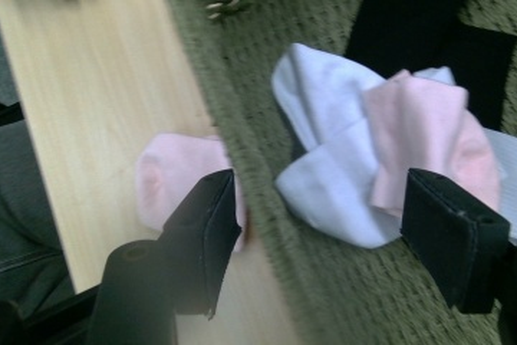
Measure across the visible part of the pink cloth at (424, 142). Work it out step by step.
Real span ≈ 6.7 cm
Edge pixels: (375, 146), (486, 138)
Apparent span = sqrt((486 - 375)^2 + (146 - 138)^2) = 111 px
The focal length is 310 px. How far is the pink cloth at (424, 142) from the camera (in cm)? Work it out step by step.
Depth = focal length * real span / apparent span = 310 * 6.7 / 111 = 18.7 cm
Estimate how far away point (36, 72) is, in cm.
28.6
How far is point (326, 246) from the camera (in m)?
0.233
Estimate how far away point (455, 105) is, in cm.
18.0
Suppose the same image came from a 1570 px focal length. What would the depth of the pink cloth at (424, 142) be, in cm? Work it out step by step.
Depth = focal length * real span / apparent span = 1570 * 6.7 / 111 = 94.8 cm
